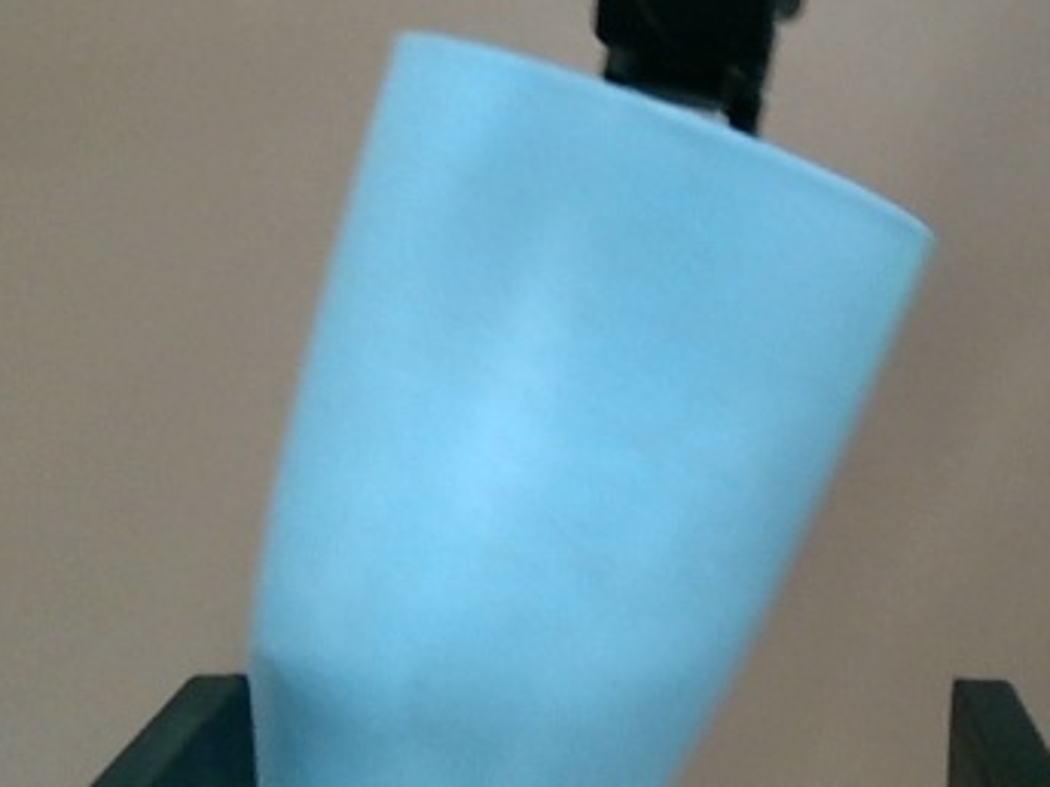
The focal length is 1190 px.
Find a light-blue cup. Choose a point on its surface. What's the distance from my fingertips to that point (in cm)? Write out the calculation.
Where the fingertips would meet: pixel (600, 749), depth: about 16.4 cm
Light-blue cup: pixel (608, 318), depth: about 12.2 cm
Ahead = object depth - fingertip depth = 12.2 - 16.4 = -4.2 cm
Right of the fingertips: about 0.4 cm
Down from the fingertips: about -6.1 cm
Straight-line distance = sqrt(ahead^2 + right^2 + down^2) = sqrt((-4.2)^2 + 0.4^2 + (-6.1)^2) = 7.4 cm
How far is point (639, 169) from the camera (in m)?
0.119
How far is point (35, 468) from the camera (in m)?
0.582
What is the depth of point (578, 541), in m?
0.127
